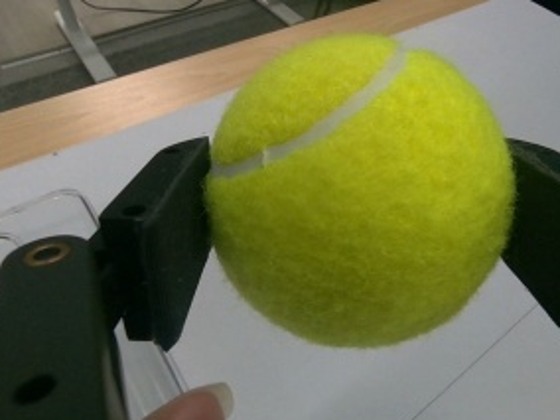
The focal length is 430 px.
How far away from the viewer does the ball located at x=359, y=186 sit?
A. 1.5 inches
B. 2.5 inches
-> B
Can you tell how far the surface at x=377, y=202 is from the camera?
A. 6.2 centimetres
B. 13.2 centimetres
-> A
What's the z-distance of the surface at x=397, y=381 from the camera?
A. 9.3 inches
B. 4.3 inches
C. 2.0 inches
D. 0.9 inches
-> A
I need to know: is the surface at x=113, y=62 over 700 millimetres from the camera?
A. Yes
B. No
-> A
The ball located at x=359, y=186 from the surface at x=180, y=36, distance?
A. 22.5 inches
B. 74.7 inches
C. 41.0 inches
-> B
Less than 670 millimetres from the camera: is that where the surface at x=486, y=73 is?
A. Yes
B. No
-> A
